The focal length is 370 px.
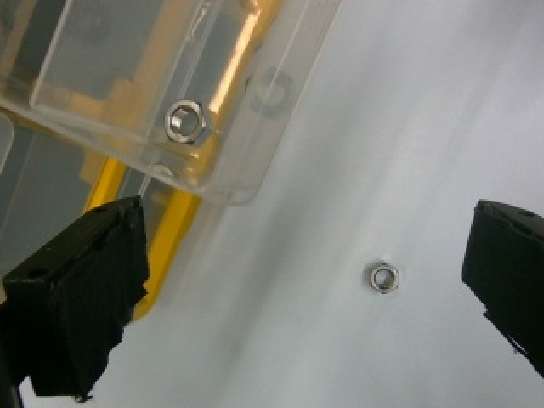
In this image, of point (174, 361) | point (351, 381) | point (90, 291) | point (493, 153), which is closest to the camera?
point (90, 291)

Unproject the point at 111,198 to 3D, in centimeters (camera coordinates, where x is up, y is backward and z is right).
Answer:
(0.3, -20.6, -9.0)

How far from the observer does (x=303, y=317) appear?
297 mm

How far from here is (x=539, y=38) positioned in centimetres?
26.3

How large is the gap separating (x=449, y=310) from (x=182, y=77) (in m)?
0.25

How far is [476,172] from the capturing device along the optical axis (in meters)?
0.27

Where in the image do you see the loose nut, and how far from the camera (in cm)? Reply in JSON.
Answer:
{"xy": [381, 277], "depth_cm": 28.5}

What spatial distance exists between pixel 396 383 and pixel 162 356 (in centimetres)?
19.6

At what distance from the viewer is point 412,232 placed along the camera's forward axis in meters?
0.28

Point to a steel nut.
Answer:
[187, 121]

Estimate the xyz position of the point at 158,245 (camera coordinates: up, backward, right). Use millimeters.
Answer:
(-33, -295, -90)

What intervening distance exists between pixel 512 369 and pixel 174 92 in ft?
0.99

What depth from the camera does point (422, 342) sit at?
0.914ft

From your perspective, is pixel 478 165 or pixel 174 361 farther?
pixel 174 361

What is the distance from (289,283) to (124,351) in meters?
0.16

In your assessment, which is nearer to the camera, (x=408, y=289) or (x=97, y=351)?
(x=97, y=351)

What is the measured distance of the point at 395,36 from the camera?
0.28 metres

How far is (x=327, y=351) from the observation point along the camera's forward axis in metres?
0.29

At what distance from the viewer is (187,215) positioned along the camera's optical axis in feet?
0.98
